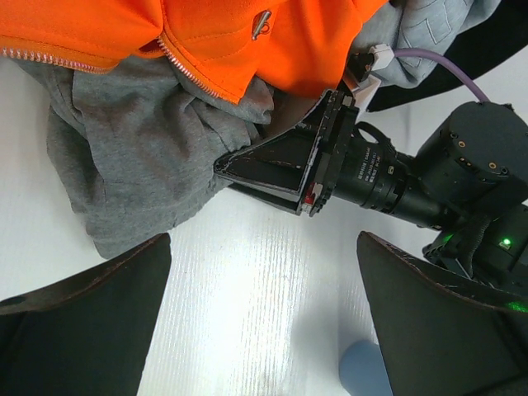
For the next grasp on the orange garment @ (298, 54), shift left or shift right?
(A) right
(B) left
(A) right
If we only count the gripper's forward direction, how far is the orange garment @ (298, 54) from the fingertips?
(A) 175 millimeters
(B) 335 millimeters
(A) 175 millimeters
